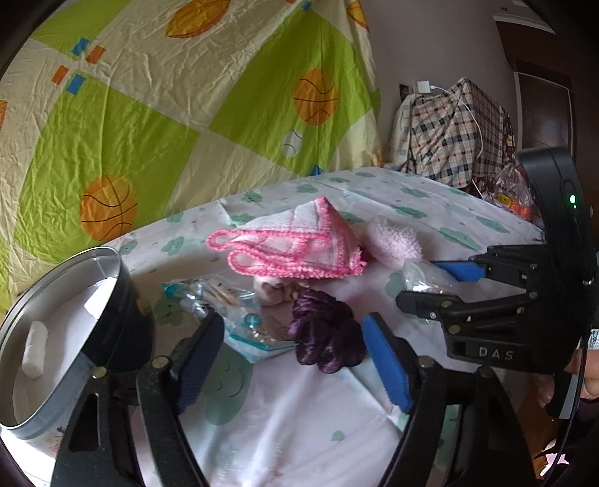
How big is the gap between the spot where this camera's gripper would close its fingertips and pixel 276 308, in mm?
74

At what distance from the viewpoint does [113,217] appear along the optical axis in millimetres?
376

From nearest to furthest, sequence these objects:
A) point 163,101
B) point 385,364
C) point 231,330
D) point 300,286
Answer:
point 385,364, point 231,330, point 300,286, point 163,101

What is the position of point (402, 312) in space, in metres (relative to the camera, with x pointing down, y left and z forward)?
(0.049, -0.095, 0.178)

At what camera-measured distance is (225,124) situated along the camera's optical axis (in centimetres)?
42.2

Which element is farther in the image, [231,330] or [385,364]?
[231,330]

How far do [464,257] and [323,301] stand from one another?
0.20m

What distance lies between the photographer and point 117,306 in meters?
0.14

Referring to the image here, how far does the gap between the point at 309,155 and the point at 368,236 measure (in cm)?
41.7

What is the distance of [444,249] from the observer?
0.800 feet

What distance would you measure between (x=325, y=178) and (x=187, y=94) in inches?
15.18

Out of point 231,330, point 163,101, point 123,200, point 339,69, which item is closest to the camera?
point 231,330

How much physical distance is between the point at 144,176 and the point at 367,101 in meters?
0.59

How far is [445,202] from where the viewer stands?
0.37 m

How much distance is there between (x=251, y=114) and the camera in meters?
0.44

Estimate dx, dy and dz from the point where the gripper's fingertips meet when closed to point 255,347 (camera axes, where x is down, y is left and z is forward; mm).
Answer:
(26, 25, 13)

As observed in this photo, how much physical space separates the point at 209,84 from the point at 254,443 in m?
0.55

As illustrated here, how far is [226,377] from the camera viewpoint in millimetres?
146

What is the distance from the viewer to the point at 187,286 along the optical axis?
16.9 cm

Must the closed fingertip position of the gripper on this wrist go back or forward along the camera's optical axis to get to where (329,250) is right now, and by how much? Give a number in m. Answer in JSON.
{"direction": "forward", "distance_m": 0.052}

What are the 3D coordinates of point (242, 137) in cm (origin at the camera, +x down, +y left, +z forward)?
(-27.1, 11.5, 46.4)

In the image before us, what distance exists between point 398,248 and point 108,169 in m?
0.51

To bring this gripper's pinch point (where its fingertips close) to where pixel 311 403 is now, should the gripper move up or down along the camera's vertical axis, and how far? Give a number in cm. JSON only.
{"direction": "down", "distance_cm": 6.0}

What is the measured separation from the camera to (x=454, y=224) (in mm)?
293

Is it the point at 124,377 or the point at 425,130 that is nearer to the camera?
the point at 124,377

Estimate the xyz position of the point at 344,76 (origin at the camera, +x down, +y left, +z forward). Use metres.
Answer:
(-0.492, -0.142, 0.471)

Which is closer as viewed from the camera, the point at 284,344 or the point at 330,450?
the point at 330,450
